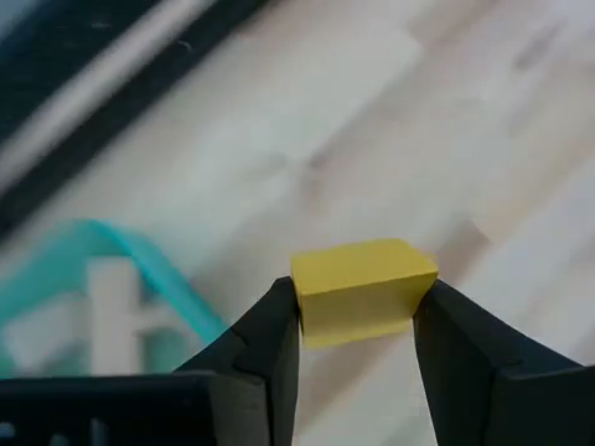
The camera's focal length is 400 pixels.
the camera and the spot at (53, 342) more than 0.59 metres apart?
no
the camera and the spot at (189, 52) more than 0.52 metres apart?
no
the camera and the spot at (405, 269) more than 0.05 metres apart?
yes
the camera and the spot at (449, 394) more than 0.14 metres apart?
no
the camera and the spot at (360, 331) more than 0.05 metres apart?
yes
